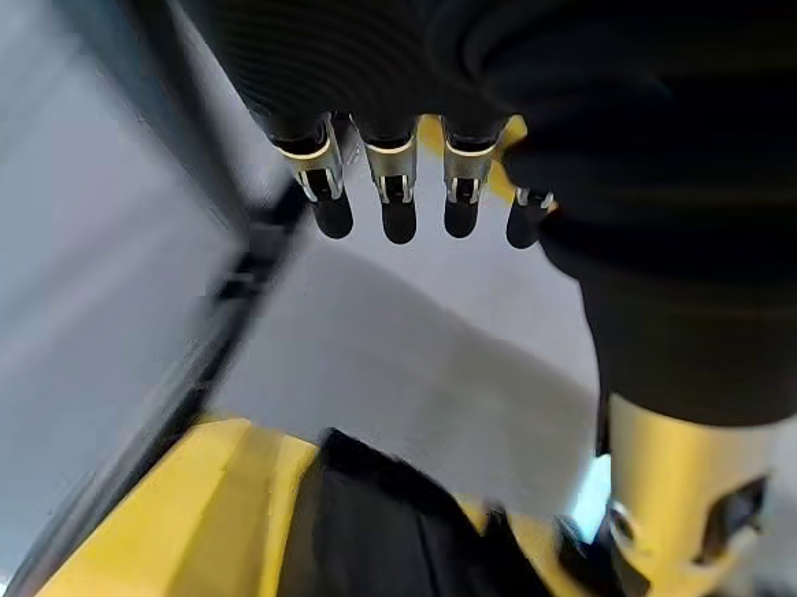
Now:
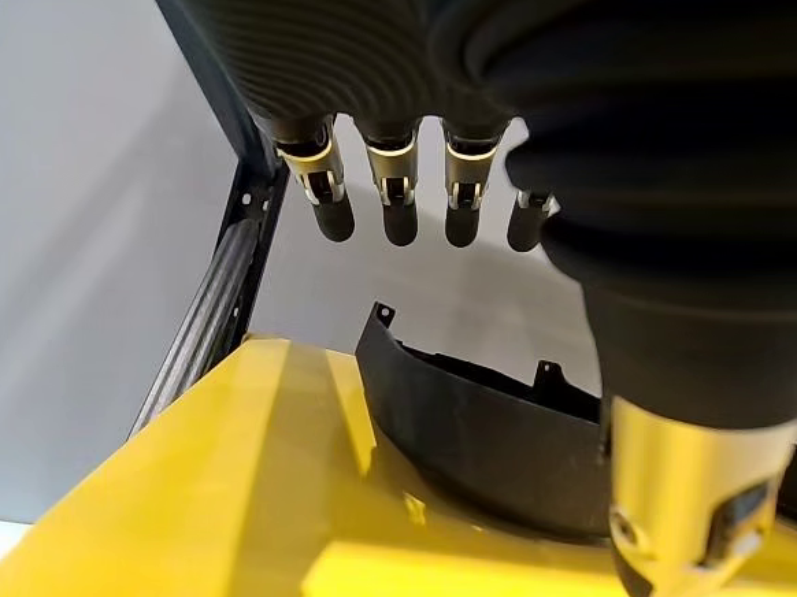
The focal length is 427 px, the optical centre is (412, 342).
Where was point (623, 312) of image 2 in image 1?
on the gripper
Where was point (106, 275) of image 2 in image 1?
[96, 308]
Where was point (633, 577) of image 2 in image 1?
on the gripper
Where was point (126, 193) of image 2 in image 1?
[135, 234]
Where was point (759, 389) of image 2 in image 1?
on the gripper
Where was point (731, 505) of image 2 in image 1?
on the gripper
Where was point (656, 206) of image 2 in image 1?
on the gripper
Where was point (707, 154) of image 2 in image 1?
on the gripper
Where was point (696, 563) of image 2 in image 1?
on the gripper
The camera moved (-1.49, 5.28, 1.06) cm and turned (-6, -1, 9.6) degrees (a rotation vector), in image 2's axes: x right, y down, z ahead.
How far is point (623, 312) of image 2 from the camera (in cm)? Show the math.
In image 1: it moves with the camera, so can't triangulate
Depth ≈ 5.8 cm
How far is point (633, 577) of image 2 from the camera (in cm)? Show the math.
In image 1: it moves with the camera, so can't triangulate
Depth ≈ 7.9 cm
